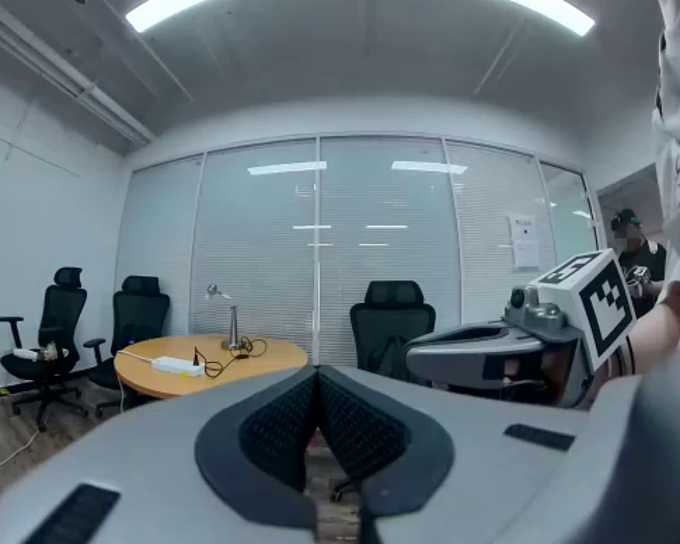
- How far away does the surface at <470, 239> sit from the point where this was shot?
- Depth: 60.1 in.
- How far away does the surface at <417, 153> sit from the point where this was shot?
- Depth: 62.3 in.
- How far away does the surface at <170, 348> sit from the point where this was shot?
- Depth: 35.9 in.
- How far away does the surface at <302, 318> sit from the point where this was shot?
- Depth: 58.8 in.
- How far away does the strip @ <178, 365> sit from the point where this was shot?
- Depth: 26.3 in.
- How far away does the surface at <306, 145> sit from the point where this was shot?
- Depth: 62.6 in.
